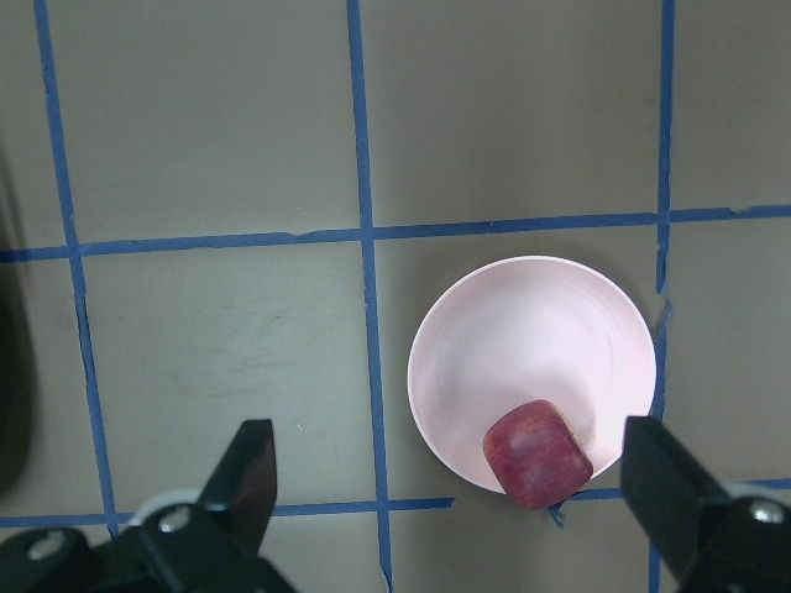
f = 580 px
A card covers exactly one half of the image, left or right. Which half must it be if the bowl at (532, 328) is showing?
1) right
2) left
2
With the gripper at the image centre, which of its sides is less likely to bump the bowl at (532, 328), right or left?
1) right
2) left
2
Pushing the apple from its left side in the image, would it travel toward the edge or the middle of the photo?
1) the middle
2) the edge
2
